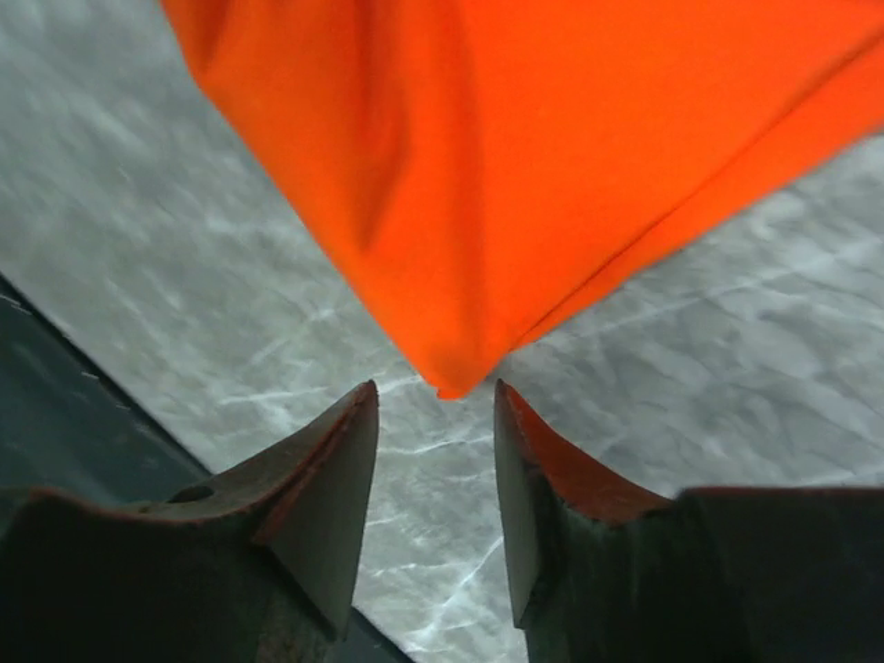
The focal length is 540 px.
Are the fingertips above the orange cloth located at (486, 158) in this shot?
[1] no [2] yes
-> [1] no
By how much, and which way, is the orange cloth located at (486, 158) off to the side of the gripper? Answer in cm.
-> 1.5cm to the right.
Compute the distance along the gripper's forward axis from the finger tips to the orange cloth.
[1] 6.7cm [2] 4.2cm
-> [1] 6.7cm
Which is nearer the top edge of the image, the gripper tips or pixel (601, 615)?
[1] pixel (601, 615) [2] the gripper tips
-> [2] the gripper tips
